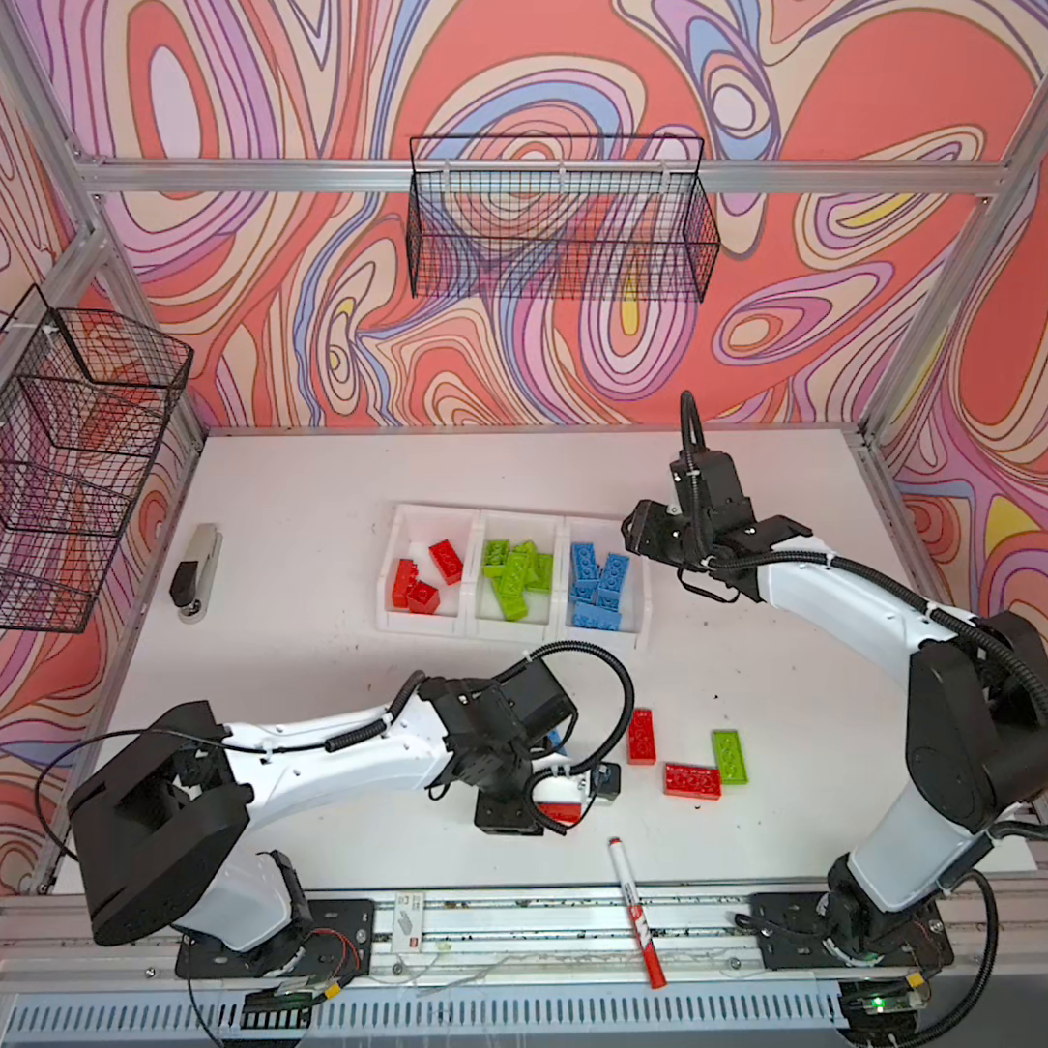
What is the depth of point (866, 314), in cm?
111.6
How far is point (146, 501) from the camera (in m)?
1.12
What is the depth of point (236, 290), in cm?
107.0
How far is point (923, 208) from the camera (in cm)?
99.0
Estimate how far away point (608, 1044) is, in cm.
70.5
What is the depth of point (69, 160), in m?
0.88
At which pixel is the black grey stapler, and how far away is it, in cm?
(190, 586), 99.0 cm
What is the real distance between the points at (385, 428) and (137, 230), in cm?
47.9
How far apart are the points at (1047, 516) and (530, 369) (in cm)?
75.0
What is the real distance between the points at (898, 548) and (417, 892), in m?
0.86
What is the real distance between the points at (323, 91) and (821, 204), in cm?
68.3
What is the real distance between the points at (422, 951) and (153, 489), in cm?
79.6
